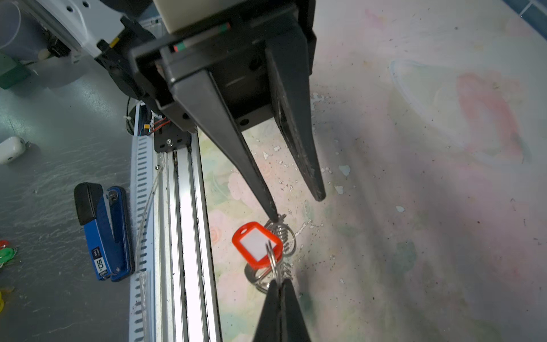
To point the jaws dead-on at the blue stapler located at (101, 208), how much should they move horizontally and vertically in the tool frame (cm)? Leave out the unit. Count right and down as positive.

[-28.9, 9.5]

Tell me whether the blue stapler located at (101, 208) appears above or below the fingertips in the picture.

above

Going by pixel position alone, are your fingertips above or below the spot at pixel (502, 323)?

above

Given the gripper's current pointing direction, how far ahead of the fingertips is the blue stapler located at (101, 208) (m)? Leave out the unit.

0.195

